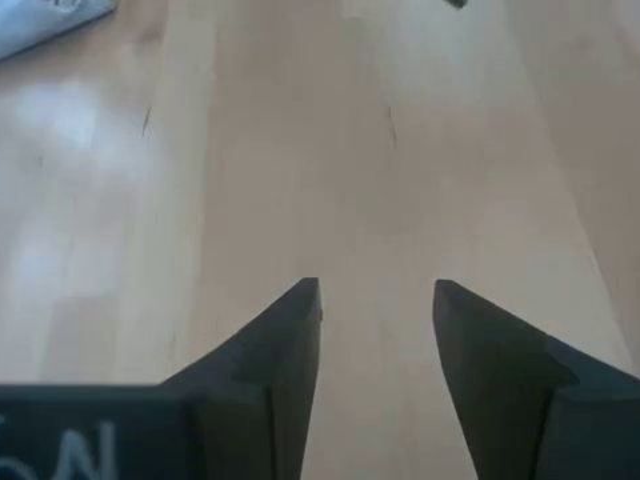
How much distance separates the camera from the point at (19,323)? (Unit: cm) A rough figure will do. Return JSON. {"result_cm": 25}
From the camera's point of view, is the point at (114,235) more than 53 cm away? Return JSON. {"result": false}
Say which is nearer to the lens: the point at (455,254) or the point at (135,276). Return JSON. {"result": "point at (455,254)"}
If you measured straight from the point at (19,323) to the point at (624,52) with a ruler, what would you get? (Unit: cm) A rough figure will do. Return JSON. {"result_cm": 35}
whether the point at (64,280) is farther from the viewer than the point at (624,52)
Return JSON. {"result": true}
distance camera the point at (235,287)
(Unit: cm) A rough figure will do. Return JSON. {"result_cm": 22}
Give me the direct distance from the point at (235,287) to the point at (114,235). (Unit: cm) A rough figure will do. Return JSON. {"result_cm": 9}
